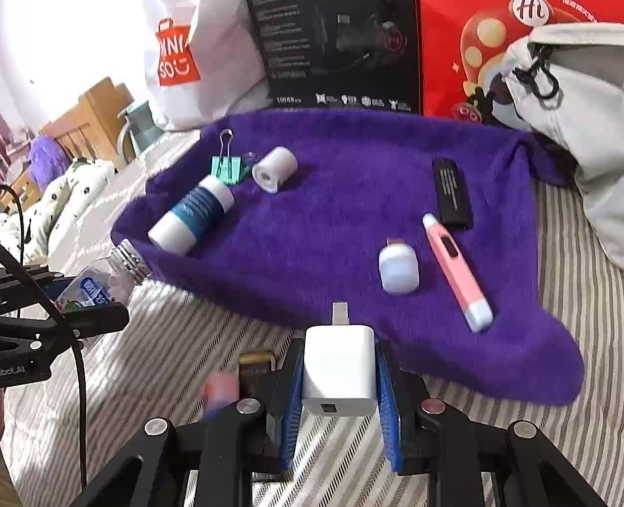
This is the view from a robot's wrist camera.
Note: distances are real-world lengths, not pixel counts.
Measured point to point, the spot at pixel column 499, row 95 and the spot at pixel column 385, row 40 are 13.0 cm apart.
Seen from the camera, the spot at pixel column 271, row 305 lies at a depth of 16.7 cm.
The segment joining the spot at pixel column 390, row 481 and the spot at pixel column 271, row 305 has a length of 11.4 cm.
